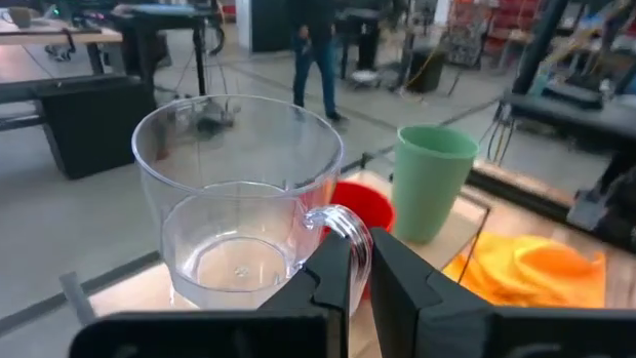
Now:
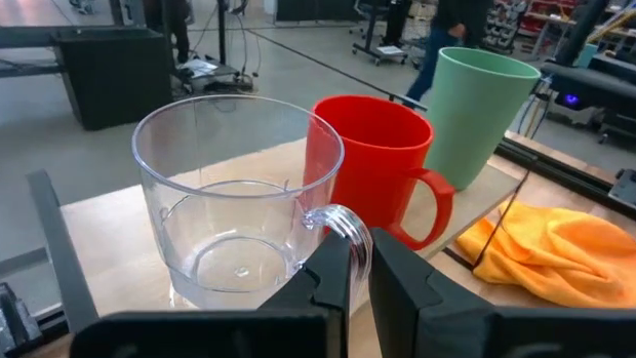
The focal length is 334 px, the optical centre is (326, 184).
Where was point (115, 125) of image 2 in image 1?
[99, 171]
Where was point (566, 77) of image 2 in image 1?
[522, 108]
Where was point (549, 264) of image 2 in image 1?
[516, 292]
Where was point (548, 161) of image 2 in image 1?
[512, 190]
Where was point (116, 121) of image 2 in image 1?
[100, 167]
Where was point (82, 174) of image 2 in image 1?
[68, 225]
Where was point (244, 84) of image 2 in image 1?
[227, 122]
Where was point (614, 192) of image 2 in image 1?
[572, 214]
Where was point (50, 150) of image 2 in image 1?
[34, 202]
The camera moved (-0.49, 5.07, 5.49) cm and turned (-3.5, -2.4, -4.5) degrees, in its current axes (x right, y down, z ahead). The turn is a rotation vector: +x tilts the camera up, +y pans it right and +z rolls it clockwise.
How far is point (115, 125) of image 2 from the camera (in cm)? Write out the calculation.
In image 1: (99, 171)
Lens distortion: small
Without the rotation = (99, 171) rotated by (3.5, 2.4, 4.5) degrees = (120, 134)
Parallax in y = 134 - 125 = 9 px, too small to triangulate
Depth by eye ~ 213.5 cm
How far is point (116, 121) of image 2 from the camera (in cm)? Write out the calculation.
In image 1: (100, 167)
Lens distortion: small
Without the rotation = (100, 167) rotated by (3.5, 2.4, 4.5) degrees = (121, 130)
Parallax in y = 130 - 121 = 9 px, too small to triangulate
Depth by eye ~ 211.2 cm
